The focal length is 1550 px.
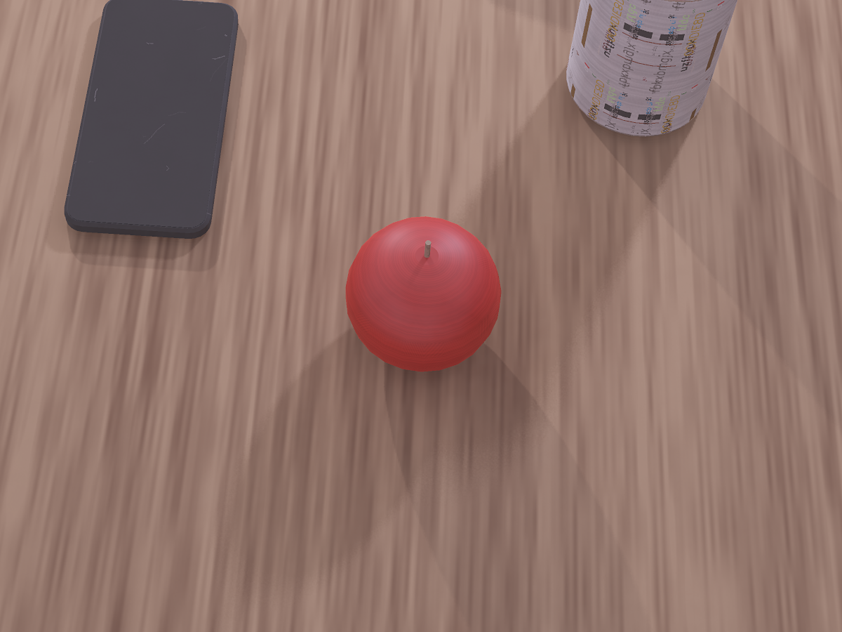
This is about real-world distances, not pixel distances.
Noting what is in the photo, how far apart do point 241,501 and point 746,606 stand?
0.739 ft

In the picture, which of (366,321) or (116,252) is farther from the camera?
(116,252)

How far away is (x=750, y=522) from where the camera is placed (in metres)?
0.694

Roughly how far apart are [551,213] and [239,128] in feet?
0.540

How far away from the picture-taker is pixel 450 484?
2.285 feet

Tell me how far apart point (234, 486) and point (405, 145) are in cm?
20.6

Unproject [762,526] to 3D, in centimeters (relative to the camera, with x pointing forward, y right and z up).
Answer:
(69.4, 15.3, -9.4)

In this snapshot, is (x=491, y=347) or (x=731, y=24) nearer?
(x=491, y=347)

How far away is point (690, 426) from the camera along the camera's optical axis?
2.354 feet

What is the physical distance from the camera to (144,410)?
708 mm

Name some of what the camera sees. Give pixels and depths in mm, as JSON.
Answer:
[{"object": "phone", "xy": [154, 119], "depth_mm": 782}]

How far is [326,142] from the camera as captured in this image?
0.790 meters

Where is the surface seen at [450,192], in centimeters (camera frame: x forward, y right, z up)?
(77.8, 1.5, 6.2)

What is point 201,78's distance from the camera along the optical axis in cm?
79.6

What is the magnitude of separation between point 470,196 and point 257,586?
22.8 cm

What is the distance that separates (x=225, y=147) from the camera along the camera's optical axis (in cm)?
78.5

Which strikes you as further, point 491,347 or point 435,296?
point 491,347

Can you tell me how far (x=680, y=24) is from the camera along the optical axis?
0.723 meters
